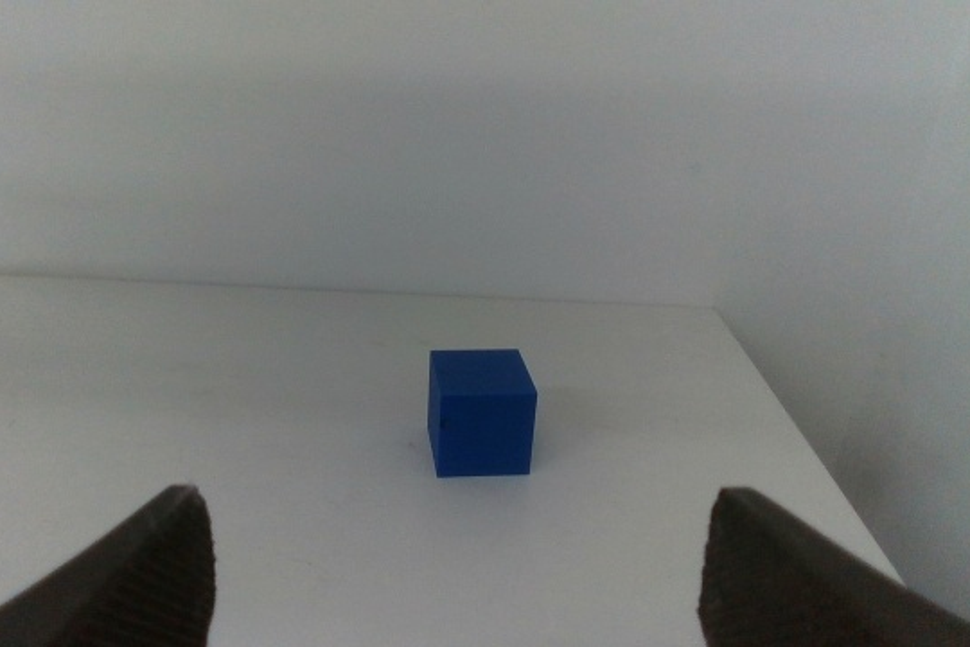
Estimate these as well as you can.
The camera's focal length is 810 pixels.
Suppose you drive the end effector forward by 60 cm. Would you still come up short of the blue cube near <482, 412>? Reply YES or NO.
NO.
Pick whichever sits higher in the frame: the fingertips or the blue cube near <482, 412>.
The blue cube near <482, 412>.
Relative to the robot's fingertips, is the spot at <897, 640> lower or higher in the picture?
Lower.
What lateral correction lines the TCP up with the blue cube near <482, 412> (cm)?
Right: 2.6 cm.
